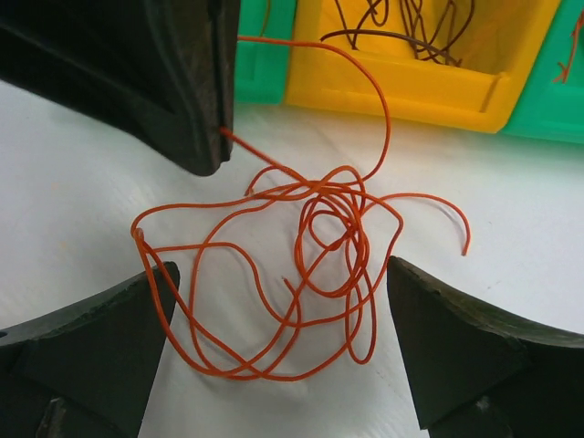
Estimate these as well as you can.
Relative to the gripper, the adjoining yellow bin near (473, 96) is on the right.
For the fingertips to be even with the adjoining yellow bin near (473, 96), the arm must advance 0.086 meters.
